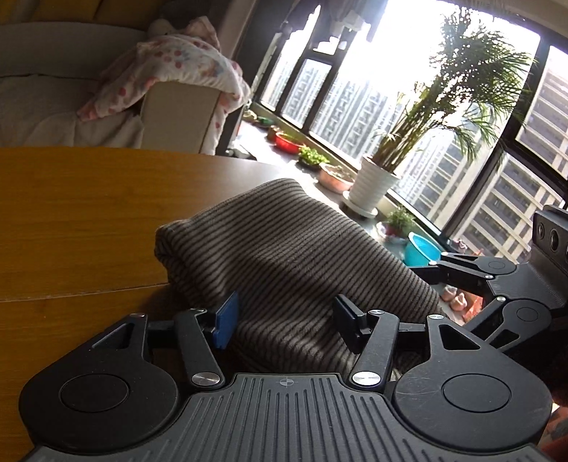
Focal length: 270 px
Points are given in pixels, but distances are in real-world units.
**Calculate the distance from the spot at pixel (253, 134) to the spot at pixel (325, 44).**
about 1.37 m

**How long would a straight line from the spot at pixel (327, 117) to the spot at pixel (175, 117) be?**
about 2.46 m

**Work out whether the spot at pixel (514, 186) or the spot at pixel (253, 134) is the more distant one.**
the spot at pixel (253, 134)

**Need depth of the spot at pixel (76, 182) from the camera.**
about 0.24 m

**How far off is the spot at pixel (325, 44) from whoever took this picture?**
about 2.56 m

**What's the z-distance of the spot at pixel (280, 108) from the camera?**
about 3.45 m

